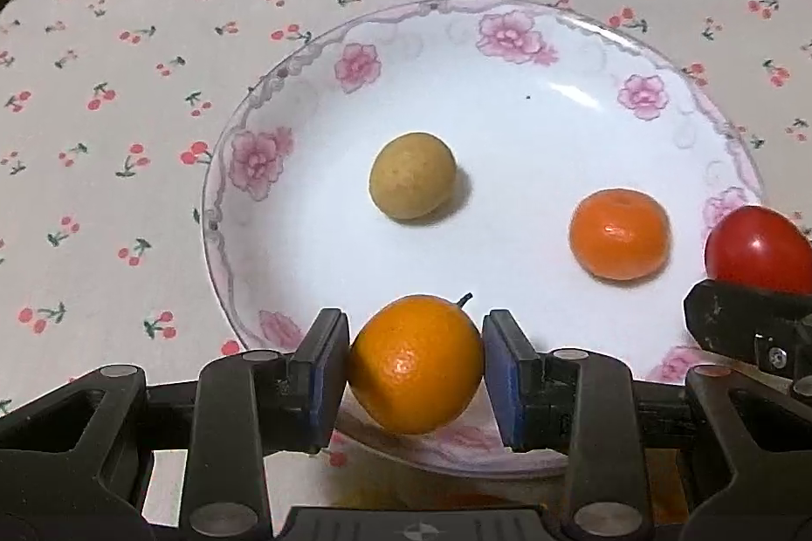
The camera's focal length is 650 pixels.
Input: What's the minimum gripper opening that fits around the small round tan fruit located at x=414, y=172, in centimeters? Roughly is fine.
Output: Looks like 3 cm.
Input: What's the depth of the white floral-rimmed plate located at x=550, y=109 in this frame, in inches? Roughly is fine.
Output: About 10 in.
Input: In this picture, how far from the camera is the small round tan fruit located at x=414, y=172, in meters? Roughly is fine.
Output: The camera is 0.22 m from the small round tan fruit located at x=414, y=172.
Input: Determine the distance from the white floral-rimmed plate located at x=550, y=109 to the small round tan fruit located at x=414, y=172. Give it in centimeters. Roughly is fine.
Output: About 8 cm.
